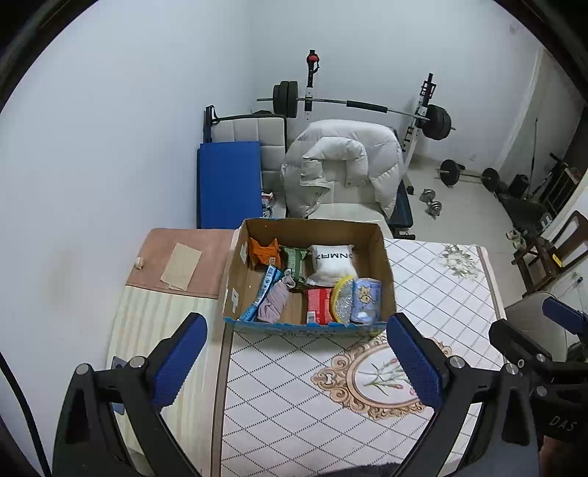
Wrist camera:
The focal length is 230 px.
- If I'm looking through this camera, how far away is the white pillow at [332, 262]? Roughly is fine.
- 52 centimeters
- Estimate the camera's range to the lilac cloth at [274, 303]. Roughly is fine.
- 47 centimeters
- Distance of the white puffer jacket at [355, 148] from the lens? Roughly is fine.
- 89 centimeters
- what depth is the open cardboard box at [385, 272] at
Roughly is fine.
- 47 centimeters
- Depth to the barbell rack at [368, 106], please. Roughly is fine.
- 146 centimeters
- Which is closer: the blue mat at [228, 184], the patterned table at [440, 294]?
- the patterned table
